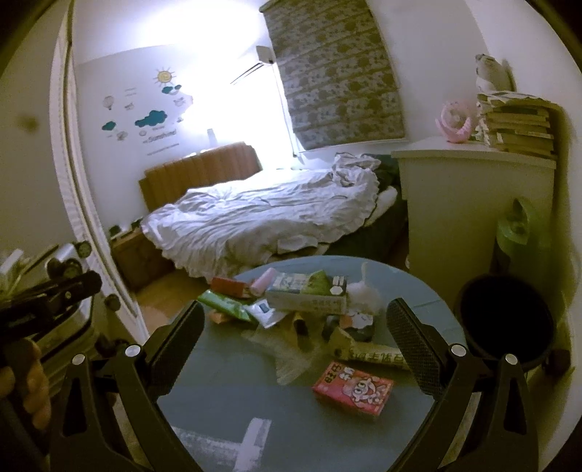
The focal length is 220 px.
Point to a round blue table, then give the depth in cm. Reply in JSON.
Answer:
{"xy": [218, 392], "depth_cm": 26.5}

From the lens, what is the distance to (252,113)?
259.0 cm

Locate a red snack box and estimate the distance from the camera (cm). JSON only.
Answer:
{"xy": [353, 392], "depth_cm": 20.8}

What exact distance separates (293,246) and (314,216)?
417mm

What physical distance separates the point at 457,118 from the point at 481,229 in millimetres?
1170

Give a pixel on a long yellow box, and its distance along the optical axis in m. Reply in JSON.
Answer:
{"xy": [375, 358], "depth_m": 0.248}

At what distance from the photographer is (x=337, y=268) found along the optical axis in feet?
1.645

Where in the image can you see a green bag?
[517,232]

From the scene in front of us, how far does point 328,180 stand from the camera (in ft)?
5.846

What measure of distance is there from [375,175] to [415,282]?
1184 mm

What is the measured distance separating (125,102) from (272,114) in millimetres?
1831

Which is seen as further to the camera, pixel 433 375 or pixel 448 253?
pixel 448 253

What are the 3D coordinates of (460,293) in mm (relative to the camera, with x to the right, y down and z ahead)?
(360, 112, 381)

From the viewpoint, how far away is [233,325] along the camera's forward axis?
15.90 inches

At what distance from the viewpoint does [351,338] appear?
280 millimetres

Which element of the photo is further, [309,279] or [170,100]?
[170,100]

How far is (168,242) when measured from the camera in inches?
64.47

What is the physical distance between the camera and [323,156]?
2.251m

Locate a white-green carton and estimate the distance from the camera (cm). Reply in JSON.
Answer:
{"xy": [307, 294], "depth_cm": 31.3}

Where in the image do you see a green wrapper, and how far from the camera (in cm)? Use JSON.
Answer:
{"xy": [227, 305], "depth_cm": 40.5}

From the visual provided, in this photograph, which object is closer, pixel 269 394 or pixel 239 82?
pixel 269 394

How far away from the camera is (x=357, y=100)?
1.692 metres

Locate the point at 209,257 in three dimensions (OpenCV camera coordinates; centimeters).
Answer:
(-44.0, 8.6, 111.5)
